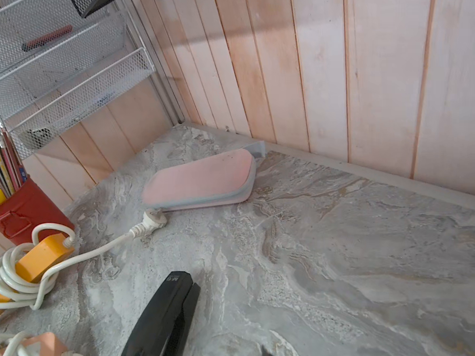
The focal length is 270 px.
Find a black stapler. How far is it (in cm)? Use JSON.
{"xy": [160, 331], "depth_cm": 22.3}
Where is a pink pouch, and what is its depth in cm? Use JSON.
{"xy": [209, 182], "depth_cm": 36.5}
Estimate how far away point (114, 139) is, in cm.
67.2
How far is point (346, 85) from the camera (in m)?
0.311
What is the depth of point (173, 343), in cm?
24.3
